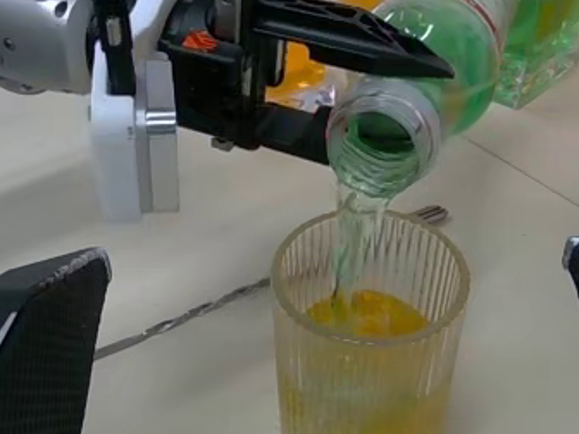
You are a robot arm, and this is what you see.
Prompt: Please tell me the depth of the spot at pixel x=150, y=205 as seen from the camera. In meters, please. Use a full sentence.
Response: The depth of the spot at pixel x=150, y=205 is 0.235 m.

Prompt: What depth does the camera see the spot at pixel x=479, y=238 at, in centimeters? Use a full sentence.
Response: The camera is separated from the spot at pixel x=479, y=238 by 38.4 cm.

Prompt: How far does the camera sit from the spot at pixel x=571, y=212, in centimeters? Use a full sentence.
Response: The spot at pixel x=571, y=212 appears at a camera distance of 40.1 cm.

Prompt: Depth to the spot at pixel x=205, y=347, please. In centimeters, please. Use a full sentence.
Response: The camera is separated from the spot at pixel x=205, y=347 by 32.5 cm.

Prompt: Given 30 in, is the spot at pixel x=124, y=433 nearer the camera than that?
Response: yes

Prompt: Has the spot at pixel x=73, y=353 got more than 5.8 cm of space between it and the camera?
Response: yes

